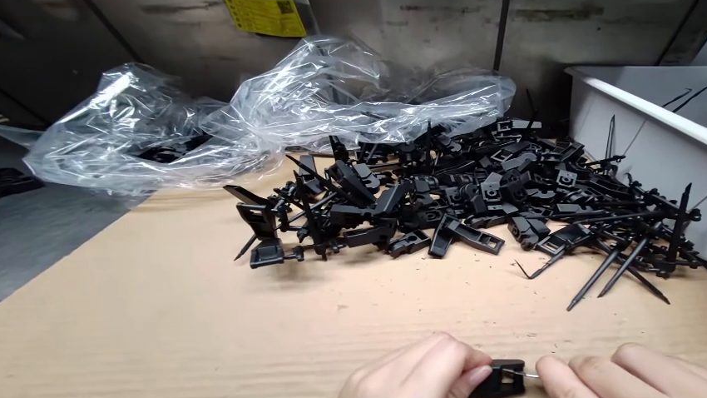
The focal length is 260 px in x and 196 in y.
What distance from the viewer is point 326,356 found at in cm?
16.9

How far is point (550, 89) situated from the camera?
1.441 ft

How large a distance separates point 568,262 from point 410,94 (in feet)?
1.301

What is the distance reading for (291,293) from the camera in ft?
0.733

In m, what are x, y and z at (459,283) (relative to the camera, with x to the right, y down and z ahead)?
(0.081, 0.088, 0.186)

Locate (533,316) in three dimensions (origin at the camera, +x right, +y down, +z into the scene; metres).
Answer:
(0.121, 0.108, 0.145)

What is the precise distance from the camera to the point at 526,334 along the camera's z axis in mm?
137

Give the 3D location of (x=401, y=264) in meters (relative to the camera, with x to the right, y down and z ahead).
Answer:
(0.041, 0.073, 0.219)

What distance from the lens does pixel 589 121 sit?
30.1cm

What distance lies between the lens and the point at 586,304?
13.8cm

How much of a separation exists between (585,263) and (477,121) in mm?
237

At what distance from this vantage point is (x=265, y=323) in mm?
204

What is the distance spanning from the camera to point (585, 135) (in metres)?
0.311

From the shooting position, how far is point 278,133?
29.8cm

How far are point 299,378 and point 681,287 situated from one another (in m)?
0.286

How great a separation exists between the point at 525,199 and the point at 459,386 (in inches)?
7.86
